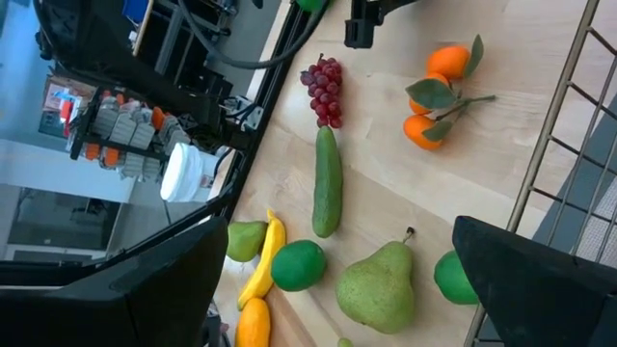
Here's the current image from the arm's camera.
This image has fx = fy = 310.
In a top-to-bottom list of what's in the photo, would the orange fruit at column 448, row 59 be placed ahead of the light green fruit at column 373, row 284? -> Yes
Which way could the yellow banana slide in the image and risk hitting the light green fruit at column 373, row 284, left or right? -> Right
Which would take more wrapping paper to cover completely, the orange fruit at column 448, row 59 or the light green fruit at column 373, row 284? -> The light green fruit
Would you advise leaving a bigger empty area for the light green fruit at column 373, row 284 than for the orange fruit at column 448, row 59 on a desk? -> Yes
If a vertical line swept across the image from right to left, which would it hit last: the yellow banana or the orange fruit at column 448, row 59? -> The yellow banana
